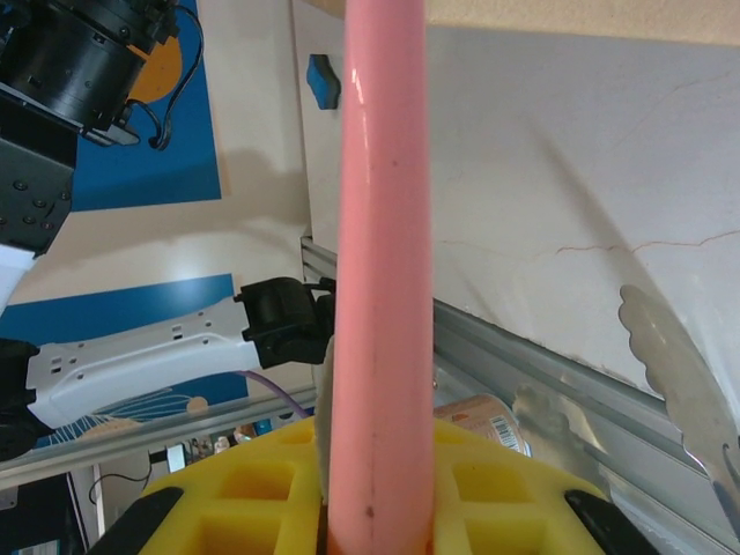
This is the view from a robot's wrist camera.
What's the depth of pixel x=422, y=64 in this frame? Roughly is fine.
3in.
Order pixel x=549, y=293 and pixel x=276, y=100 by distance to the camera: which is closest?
Pixel x=549, y=293.
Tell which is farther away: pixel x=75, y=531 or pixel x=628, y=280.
Pixel x=75, y=531.
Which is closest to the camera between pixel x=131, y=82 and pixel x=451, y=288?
Pixel x=131, y=82.
